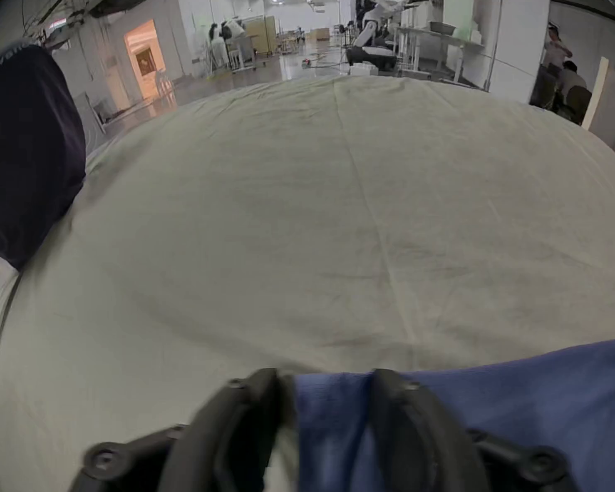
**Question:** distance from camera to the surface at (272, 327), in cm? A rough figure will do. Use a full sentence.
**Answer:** The distance between the lens and the surface at (272, 327) is 12 centimetres.

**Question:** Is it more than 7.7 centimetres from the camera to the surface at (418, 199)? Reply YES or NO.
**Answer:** YES

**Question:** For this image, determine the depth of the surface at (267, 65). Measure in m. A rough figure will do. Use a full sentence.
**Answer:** The camera sees the surface at (267, 65) at a depth of 3.86 metres.

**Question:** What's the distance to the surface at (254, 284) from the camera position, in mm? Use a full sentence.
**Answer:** The estimated depth of the surface at (254, 284) from the camera is 137 millimetres.

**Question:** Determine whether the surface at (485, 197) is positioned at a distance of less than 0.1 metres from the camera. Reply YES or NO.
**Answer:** NO

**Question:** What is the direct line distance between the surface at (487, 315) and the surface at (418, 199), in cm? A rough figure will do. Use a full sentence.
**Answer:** The distance from the surface at (487, 315) to the surface at (418, 199) is 10 centimetres.

